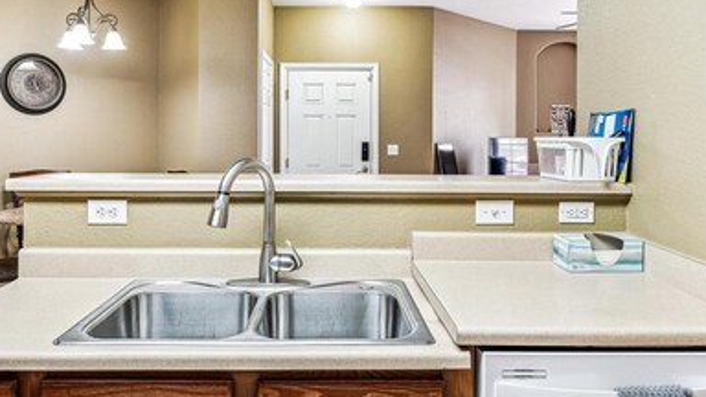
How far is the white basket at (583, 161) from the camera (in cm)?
185.4
